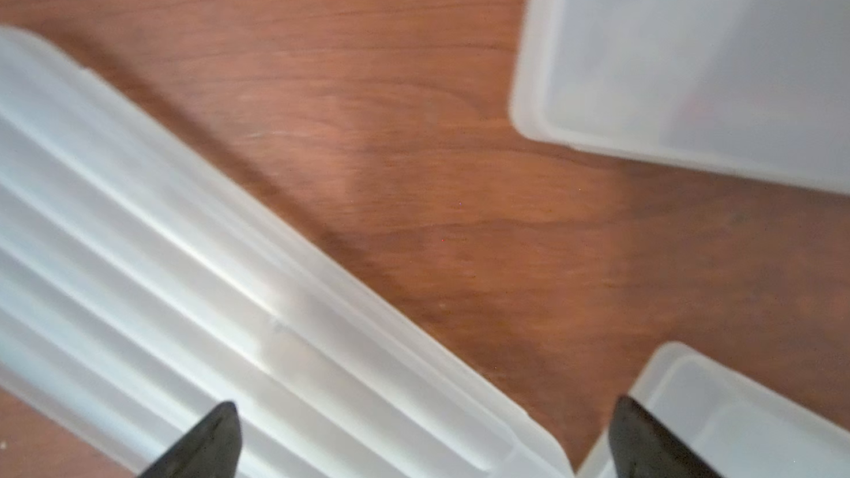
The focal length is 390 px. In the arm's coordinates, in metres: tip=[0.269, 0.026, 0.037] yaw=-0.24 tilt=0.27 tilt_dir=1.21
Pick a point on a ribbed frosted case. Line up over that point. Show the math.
Ribbed frosted case: at (124, 253)
Spot straight below the gripper: (426, 356)
Offset right in the picture ≈ -0.088 m
Offset up in the picture ≈ 0.030 m
Picture right, in the arm's axes = (cos(yaw), sin(yaw)) = (cos(-0.24), sin(-0.24)) = (0.971, -0.238)
Picture up, in the arm's axes = (-sin(yaw), cos(yaw)) = (0.238, 0.971)
Move = offset right × picture right + offset up × picture up = -0.088 × (0.971, -0.238) + 0.030 × (0.238, 0.971) = (-0.078, 0.050) m
Target = tip + move = (0.269, 0.026) + (-0.078, 0.050) = (0.191, 0.076) m
Distance to move = √((-0.078)² + 0.050²) = 0.093 m
Lined up already (within 0.02 m)? 0.093 ≥ 0.02, so no
